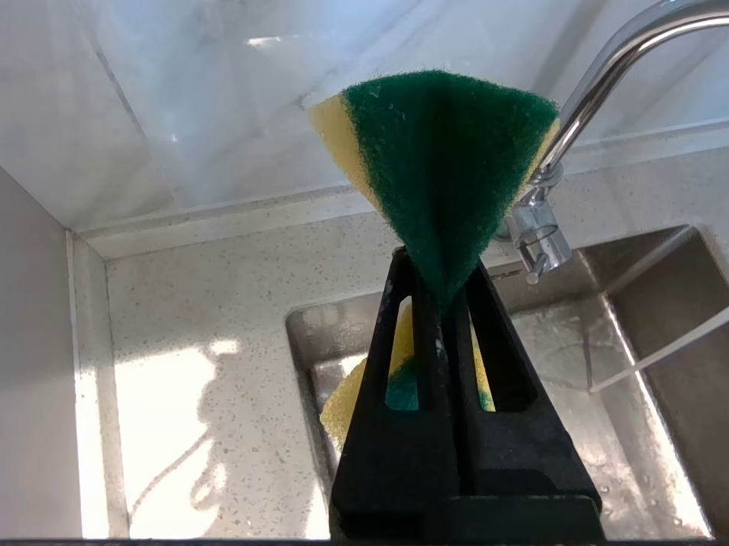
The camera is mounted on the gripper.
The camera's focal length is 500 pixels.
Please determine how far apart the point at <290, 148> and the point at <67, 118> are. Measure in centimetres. 16.3 centimetres
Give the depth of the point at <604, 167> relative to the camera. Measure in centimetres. 60.0 centimetres
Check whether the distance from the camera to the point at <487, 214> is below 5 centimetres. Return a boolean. false
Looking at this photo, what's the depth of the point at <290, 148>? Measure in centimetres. 43.2 centimetres
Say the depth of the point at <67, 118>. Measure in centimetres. 35.5 centimetres
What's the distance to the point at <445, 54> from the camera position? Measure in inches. 15.0 inches
